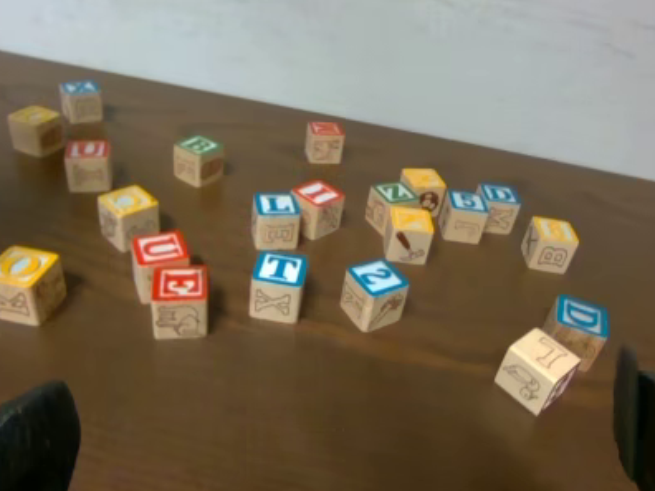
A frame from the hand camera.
How much distance separates the camera from pixel (611, 443)? Answer in a sentence.
Answer: From the lens, pixel (611, 443) is about 28.6 cm away.
Is pixel (58, 339) more remote from the camera than pixel (424, 195)? Answer yes or no.
Answer: No.
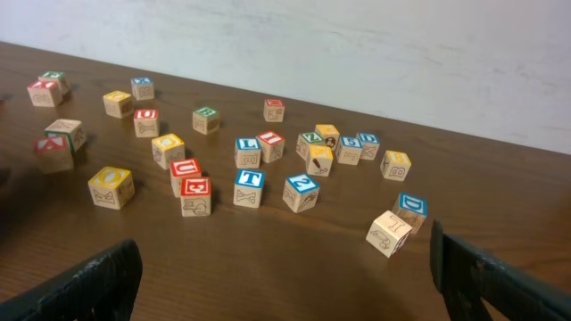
How much distance separates the camera from pixel (312, 209)? Answer in a sentence.
Answer: From the lens, pixel (312, 209) is about 33.9 cm away.
Is pixel (84, 239) more remote from the camera than pixel (192, 104)? Answer yes or no.
Answer: No.
